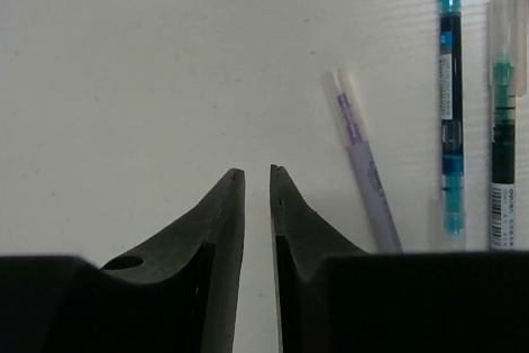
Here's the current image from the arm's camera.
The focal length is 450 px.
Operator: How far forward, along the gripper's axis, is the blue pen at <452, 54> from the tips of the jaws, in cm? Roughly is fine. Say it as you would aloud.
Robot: Seven centimetres.
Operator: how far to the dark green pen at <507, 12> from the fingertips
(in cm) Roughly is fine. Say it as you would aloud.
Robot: Thirteen centimetres.
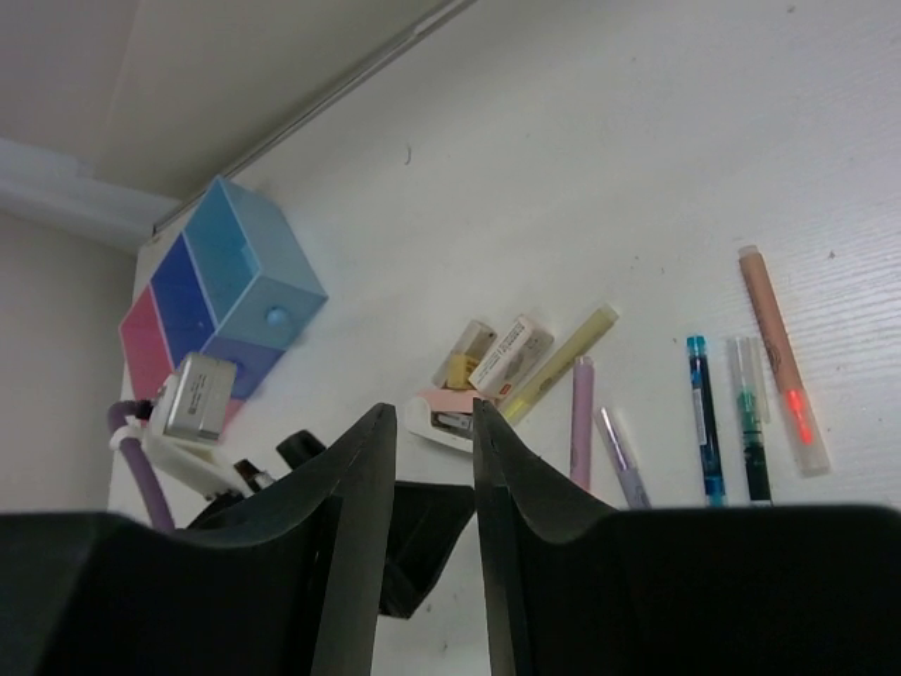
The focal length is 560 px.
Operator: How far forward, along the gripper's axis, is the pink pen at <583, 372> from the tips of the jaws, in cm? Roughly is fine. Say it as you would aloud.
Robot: Twelve centimetres.
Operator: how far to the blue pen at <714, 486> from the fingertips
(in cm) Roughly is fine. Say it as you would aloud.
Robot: Twenty centimetres.
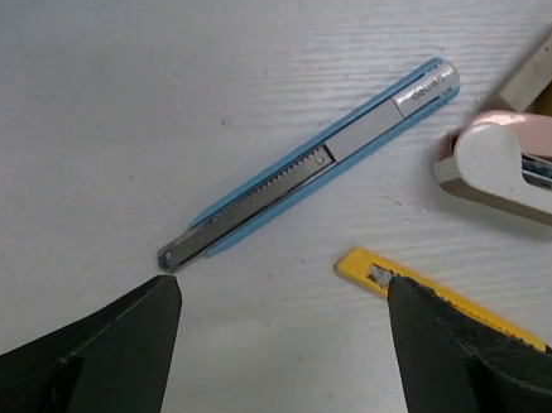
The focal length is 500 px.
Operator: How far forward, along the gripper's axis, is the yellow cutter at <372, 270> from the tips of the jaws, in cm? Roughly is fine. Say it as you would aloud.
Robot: Four centimetres.
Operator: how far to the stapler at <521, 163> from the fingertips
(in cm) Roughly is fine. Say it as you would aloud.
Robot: Ten centimetres.
